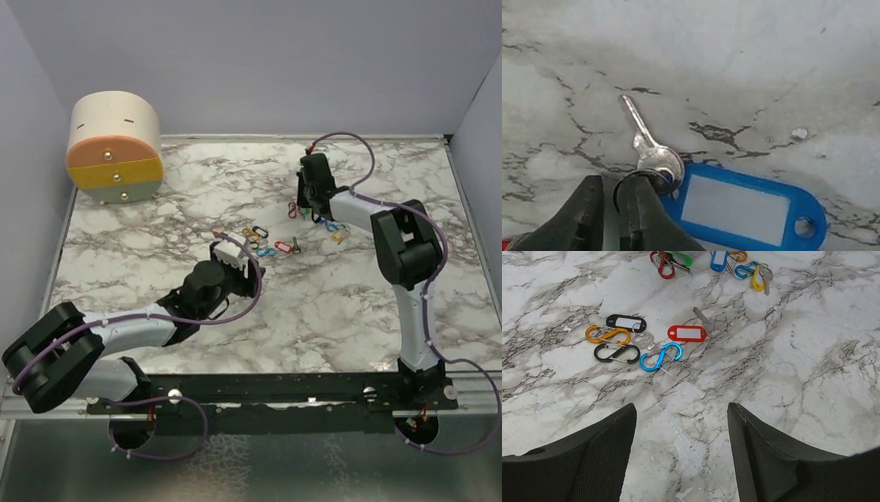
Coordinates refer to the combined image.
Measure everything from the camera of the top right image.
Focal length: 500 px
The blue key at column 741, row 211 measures 2.3 centimeters across.
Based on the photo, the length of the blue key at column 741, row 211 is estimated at 4.7 centimeters.
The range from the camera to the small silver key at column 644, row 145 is 15.3 centimeters.
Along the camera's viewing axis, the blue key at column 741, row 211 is 15.0 centimeters out.
